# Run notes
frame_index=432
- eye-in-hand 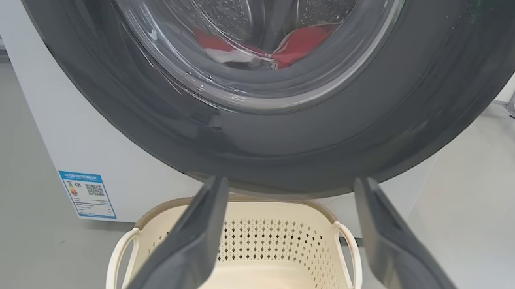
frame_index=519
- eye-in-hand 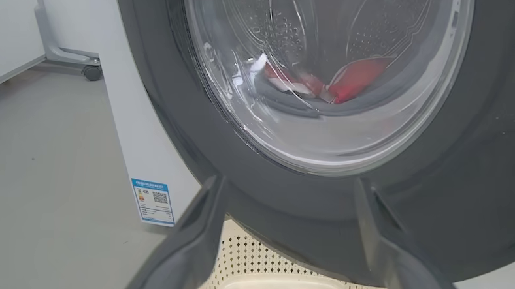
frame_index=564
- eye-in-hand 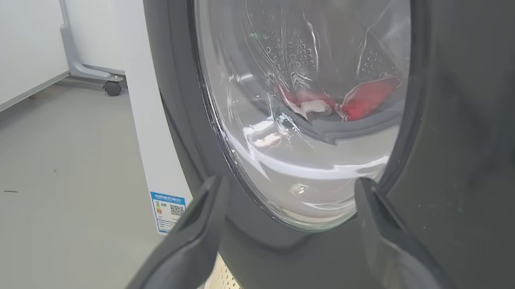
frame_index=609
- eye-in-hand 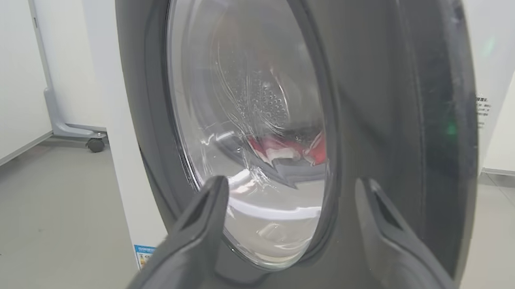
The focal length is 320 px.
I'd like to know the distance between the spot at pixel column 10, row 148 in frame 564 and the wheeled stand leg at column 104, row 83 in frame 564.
The distance is about 15.3 inches.
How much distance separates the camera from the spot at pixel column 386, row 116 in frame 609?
4.3 inches or so.
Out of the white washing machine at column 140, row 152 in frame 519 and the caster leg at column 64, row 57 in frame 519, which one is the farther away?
The caster leg, it's more distant.
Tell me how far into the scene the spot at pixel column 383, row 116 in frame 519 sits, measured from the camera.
Roughly 16.5 inches.
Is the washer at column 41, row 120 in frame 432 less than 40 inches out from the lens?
Yes
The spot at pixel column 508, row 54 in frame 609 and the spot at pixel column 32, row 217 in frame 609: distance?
Approximately 43.5 inches.
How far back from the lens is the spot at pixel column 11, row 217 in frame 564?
Depth: 27.9 inches.
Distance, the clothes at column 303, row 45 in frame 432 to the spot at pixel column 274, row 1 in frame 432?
About 2.6 inches.
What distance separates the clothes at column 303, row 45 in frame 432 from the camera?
16.2 inches from the camera.
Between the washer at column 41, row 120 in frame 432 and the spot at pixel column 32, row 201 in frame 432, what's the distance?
It's about 10.1 inches.
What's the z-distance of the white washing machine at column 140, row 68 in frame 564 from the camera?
Roughly 18.5 inches.
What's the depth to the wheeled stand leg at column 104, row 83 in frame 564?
The depth is 48.2 inches.
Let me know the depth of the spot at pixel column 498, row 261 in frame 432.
22.2 inches.
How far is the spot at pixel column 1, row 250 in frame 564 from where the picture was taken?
Estimated at 24.9 inches.
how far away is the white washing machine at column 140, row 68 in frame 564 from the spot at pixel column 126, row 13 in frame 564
About 2.8 inches, straight-line.
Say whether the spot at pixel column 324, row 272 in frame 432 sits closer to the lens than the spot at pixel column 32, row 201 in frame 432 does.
Yes
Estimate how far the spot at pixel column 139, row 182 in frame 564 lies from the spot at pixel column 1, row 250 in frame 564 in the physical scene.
11.2 inches or so.
